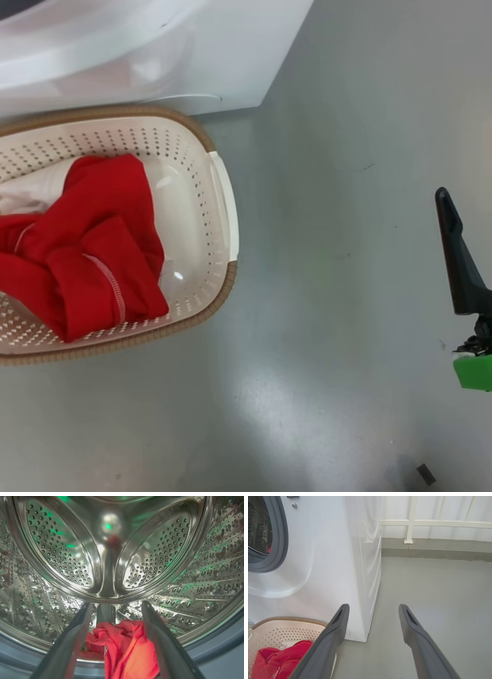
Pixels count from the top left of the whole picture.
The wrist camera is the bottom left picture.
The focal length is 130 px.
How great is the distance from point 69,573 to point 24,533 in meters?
0.154

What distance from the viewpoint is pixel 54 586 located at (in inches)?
14.32

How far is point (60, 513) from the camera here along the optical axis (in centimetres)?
29.2

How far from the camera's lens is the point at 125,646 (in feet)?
0.559

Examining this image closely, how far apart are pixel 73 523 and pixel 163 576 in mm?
303

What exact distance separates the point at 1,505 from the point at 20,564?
0.428 ft

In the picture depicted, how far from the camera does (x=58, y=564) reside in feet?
1.167

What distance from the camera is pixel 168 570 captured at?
39.0 centimetres

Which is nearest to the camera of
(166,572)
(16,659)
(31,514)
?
(16,659)

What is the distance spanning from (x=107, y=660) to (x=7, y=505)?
37.5 cm

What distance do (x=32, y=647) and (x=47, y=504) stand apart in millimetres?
313

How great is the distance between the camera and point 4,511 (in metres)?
0.241

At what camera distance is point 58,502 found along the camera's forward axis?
278mm

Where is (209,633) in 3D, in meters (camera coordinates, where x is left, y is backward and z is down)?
(-0.113, -0.163, 0.060)

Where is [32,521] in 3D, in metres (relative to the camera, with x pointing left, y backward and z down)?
(0.228, -0.293, -0.168)

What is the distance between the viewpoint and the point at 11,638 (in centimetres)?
14.7

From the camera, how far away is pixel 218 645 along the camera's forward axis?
5.94 inches

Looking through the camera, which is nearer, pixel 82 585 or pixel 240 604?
pixel 240 604

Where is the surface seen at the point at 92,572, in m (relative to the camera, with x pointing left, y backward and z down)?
(0.092, -0.385, -0.048)

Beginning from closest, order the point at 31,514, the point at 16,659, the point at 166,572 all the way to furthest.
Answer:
the point at 16,659 → the point at 31,514 → the point at 166,572

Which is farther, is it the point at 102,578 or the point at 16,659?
the point at 102,578

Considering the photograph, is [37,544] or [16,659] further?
[37,544]

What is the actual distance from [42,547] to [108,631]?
0.301 metres
